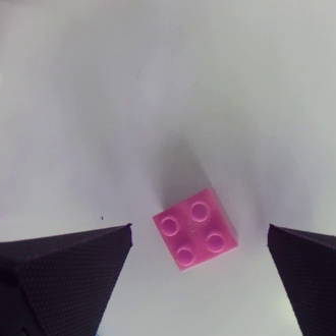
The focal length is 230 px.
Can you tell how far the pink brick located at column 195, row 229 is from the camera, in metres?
Its depth is about 0.108 metres.

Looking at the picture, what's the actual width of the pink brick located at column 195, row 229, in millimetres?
32 millimetres, roughly.

